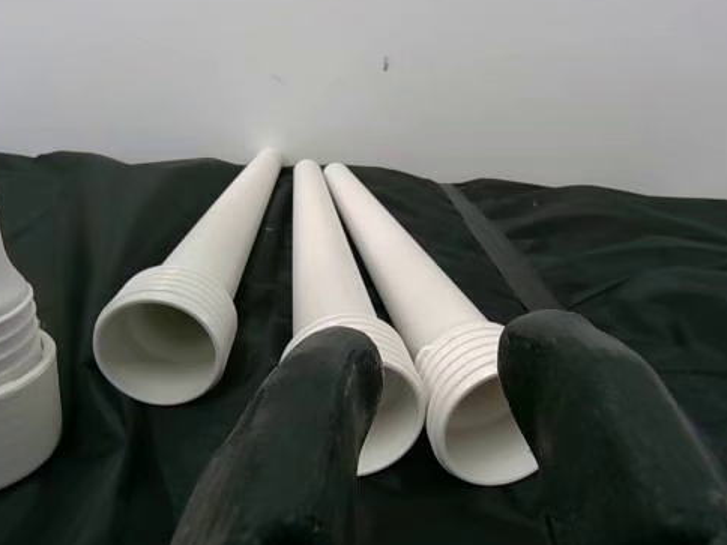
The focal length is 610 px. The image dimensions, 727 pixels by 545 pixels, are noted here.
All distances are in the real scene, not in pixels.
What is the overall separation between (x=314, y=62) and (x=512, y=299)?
33.6cm

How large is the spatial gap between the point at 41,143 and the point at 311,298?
0.44m

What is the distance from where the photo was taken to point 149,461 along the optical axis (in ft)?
0.72

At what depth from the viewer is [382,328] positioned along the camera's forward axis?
0.24 metres

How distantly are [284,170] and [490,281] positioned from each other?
0.937ft

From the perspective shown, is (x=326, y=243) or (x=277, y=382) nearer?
(x=277, y=382)

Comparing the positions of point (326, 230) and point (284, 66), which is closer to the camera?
point (326, 230)

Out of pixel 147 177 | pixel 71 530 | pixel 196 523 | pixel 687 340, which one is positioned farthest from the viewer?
pixel 147 177

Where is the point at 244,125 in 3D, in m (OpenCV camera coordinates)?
(-0.113, -0.141, 0.587)

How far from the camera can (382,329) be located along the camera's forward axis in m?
0.23

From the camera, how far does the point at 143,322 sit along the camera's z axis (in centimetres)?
25.9

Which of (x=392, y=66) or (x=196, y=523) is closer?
(x=196, y=523)

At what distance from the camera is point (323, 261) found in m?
0.31

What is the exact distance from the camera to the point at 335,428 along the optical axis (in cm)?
6.8

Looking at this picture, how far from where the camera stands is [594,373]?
0.07 meters

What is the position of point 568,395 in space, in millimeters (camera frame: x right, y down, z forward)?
(25, 15, 73)

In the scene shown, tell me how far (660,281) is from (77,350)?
30.4cm

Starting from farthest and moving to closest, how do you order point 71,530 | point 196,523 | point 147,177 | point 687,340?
point 147,177, point 687,340, point 71,530, point 196,523

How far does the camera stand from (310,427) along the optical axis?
66 mm

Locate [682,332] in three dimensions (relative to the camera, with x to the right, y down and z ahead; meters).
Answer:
(0.160, 0.030, 0.295)

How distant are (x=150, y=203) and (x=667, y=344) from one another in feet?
1.21

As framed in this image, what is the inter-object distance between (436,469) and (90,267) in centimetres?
24.3

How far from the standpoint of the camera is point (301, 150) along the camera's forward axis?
597 millimetres
